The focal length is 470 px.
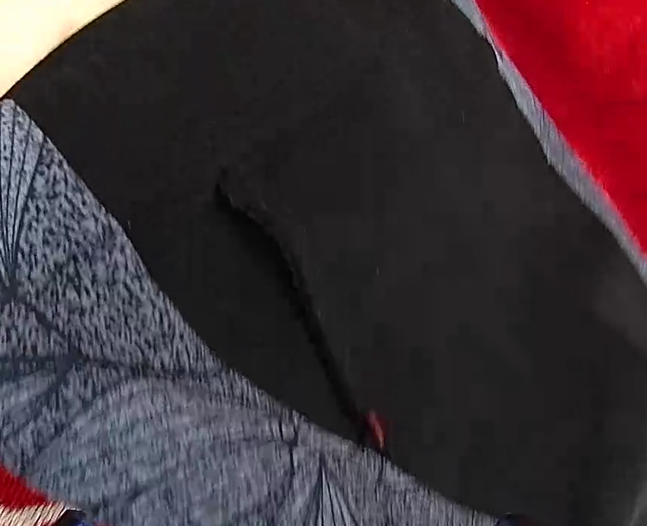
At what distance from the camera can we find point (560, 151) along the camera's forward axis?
1.090 feet

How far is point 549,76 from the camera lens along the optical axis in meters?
0.360

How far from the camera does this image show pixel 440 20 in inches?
9.29

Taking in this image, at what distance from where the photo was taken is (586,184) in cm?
35.4

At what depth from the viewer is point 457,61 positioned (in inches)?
9.27

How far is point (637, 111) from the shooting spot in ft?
1.099

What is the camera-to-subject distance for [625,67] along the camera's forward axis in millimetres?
315

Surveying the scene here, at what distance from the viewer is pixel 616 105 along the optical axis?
344 mm
